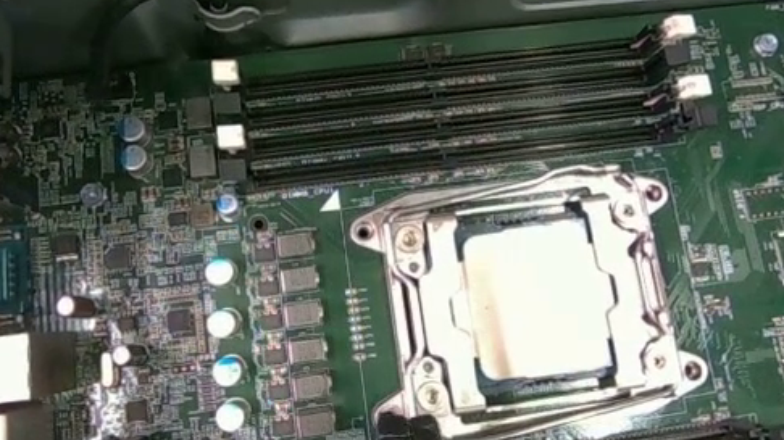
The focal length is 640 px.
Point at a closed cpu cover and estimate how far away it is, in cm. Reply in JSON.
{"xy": [533, 194], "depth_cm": 20.0}
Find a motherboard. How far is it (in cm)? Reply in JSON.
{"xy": [162, 282], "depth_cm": 19.2}
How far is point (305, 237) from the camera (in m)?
0.19
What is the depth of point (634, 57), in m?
0.21
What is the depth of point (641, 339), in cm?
19.0
